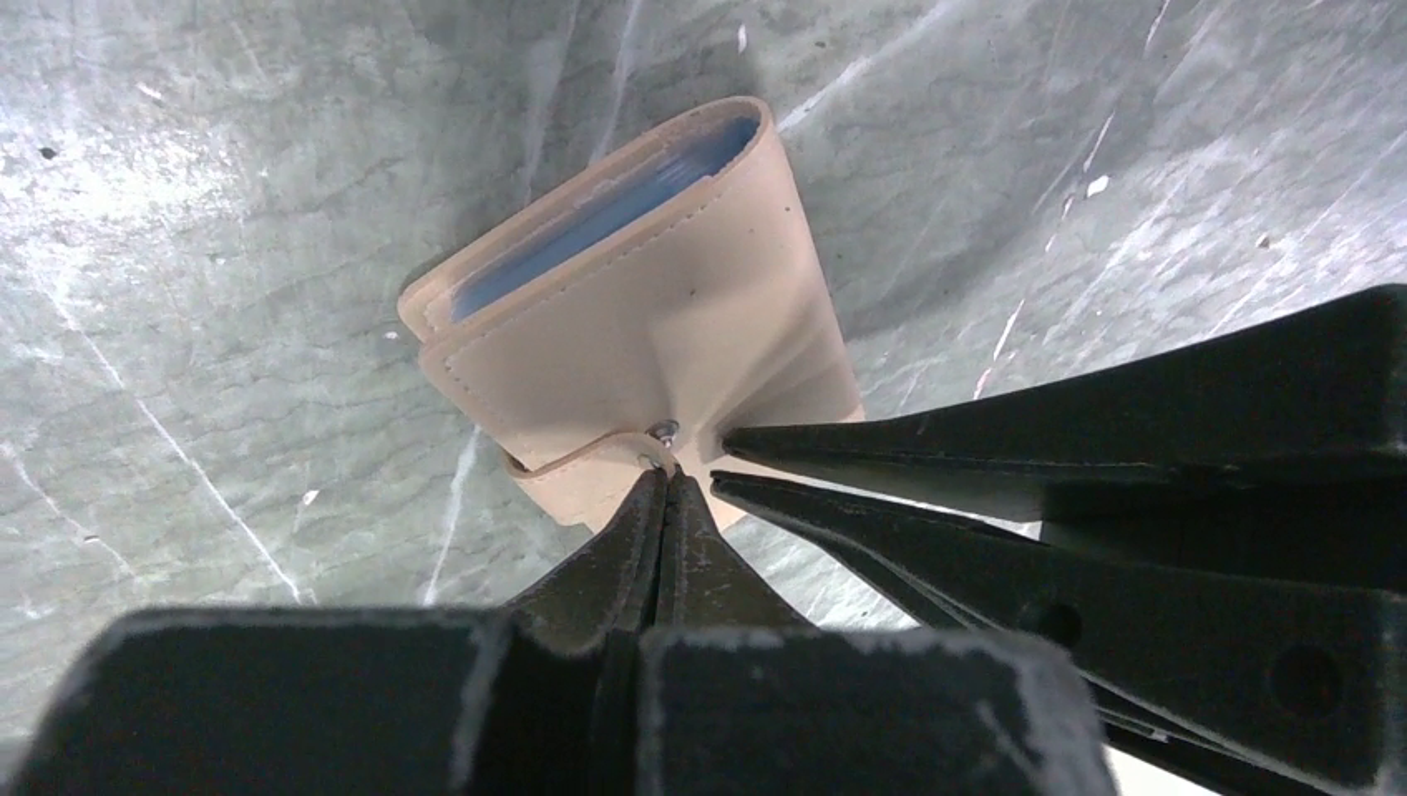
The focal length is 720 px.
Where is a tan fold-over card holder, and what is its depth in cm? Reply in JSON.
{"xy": [671, 332], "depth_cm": 13.8}
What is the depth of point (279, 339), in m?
0.129
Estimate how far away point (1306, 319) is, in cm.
9.1
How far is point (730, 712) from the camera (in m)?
0.031
